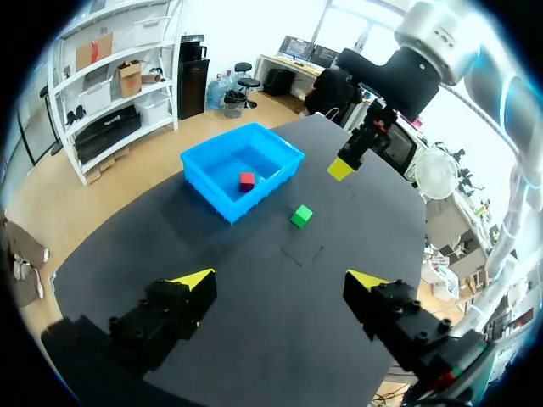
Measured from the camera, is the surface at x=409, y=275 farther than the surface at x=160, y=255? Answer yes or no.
yes
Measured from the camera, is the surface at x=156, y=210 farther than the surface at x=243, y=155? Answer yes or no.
no
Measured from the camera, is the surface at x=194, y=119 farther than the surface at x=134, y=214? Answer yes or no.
yes
